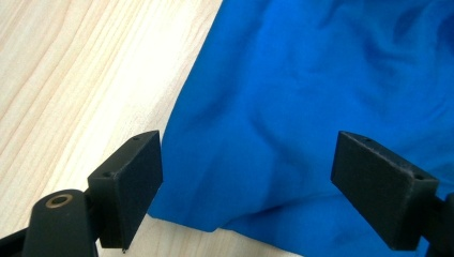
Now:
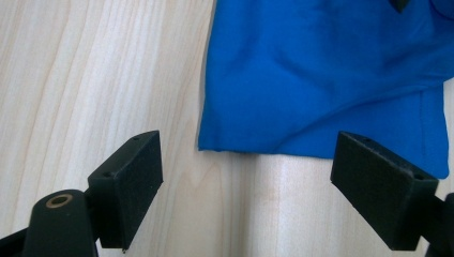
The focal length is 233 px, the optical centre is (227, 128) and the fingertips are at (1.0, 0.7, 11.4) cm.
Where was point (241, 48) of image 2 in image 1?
[214, 101]
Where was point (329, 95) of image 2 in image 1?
[298, 178]
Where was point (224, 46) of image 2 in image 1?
[194, 96]
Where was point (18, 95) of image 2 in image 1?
out of view
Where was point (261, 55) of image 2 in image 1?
[235, 113]
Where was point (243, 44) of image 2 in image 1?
[217, 97]
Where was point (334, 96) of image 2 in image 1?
[304, 181]
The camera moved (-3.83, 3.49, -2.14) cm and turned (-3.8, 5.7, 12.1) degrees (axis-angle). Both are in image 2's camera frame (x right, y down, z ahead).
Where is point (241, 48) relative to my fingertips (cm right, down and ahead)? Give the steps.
Same point in image 1: (214, 101)
Lens distortion: small
Without the rotation = (214, 101) rotated by (3.8, -5.7, -12.1) degrees = (183, 91)
Shift in x = 183 - 241 = -58 px
Pixels from centre = 183 - 227 = -44 px
Depth = (focal length · move right - pixels from centre · move ahead) / shift = (233 · (-3.83) - (-44) · (-2.14)) / (-58) = (-892.39 - 94.16) / (-58) = -986.55 / (-58) = 17.0 cm
Right of the camera = (x - centre x) · depth / focal length = (241 - 227) · 17.0 / 233 = 1.0 cm
Down from the camera = (y - centre y) · depth / focal length = (48 - 128) · 17.0 / 233 = -5.8 cm
From the fingertips = (right, down, depth) - fingertips = (1.0, -5.8, 17.0) - (1.0, 0.7, 11.4) = (0.0, -6.5, 5.6) cm
Between the fingers? no
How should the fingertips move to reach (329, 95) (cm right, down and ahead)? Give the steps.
Same point in image 1: (298, 178)
Lens distortion: small
Without the rotation = (298, 178) rotated by (3.8, -5.7, -12.1) degrees = (280, 148)
Shift in y = 148 - 95 = 53 px
Pixels from centre = 148 - 128 = 20 px
Depth = (focal length · move down - pixels from centre · move ahead) / shift = (233 · 3.49 - 20 · (-2.14)) / 53 = (813.17 - (-42.8)) / 53 = 855.97 / 53 = 16.2 cm
Right of the camera = (x - centre x) · depth / focal length = (329 - 227) · 16.2 / 233 = 7.1 cm
Down from the camera = (y - centre y) · depth / focal length = (95 - 128) · 16.2 / 233 = -2.3 cm
From the fingertips = (right, down, depth) - fingertips = (7.1, -2.3, 16.2) - (1.0, 0.7, 11.4) = (6.1, -3.0, 4.8) cm
Between the fingers? no
